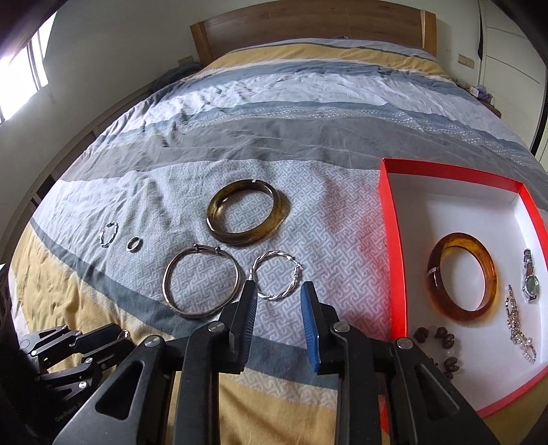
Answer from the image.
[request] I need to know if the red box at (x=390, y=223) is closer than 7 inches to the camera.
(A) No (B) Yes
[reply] (B) Yes
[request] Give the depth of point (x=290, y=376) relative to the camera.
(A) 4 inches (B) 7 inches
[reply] (A) 4 inches
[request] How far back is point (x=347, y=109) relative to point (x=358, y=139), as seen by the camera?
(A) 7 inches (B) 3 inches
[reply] (B) 3 inches
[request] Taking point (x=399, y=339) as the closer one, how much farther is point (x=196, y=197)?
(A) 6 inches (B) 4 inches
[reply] (A) 6 inches
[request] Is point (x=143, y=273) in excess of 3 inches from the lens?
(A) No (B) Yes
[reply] (B) Yes
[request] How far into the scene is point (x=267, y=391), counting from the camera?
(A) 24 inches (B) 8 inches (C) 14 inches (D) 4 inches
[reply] (D) 4 inches
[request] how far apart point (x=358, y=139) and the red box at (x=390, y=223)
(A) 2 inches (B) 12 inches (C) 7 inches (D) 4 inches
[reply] (C) 7 inches
